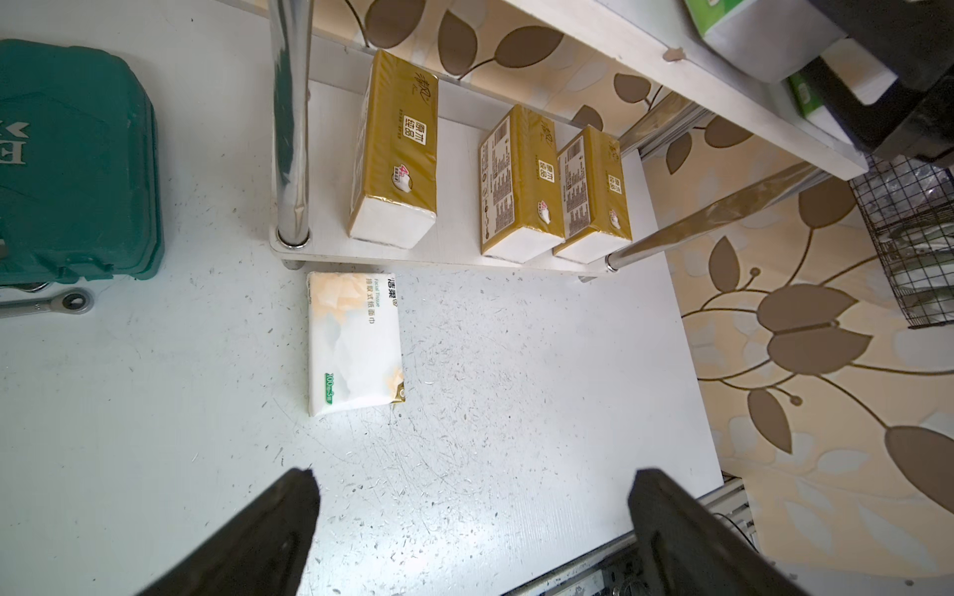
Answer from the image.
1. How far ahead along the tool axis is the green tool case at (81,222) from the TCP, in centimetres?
19.4
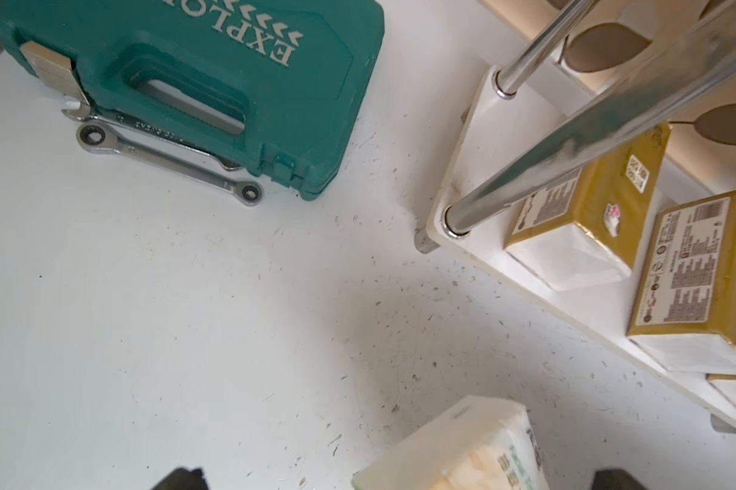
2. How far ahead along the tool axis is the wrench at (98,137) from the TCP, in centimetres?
26.2
